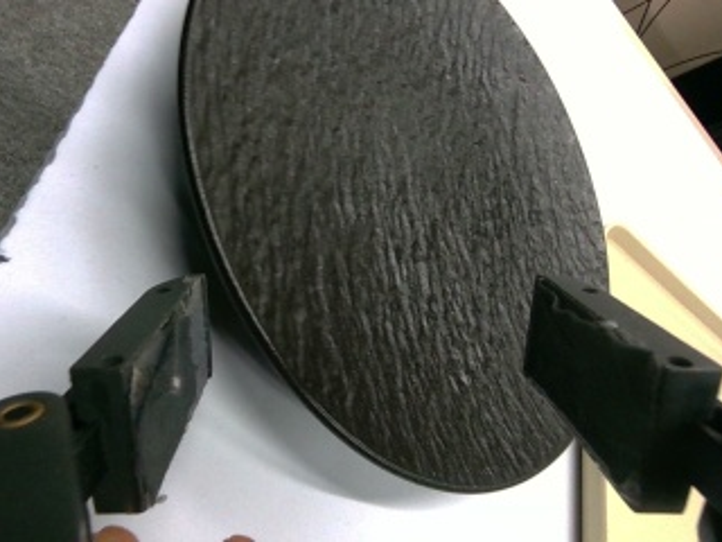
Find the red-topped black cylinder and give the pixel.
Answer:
not in view
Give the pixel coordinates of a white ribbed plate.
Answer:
white ribbed plate not visible
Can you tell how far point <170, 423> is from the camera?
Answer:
76 mm
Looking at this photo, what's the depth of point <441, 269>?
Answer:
182 mm
